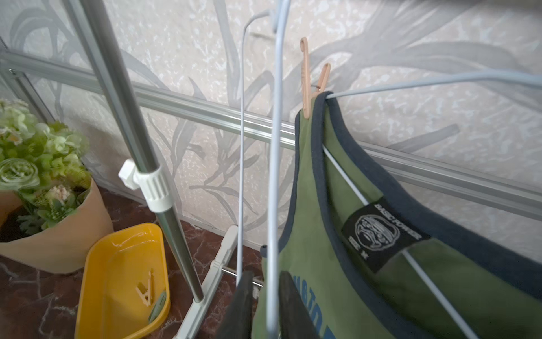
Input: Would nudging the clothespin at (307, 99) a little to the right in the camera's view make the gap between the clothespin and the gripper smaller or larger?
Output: larger
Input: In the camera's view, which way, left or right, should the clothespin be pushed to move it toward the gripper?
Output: left
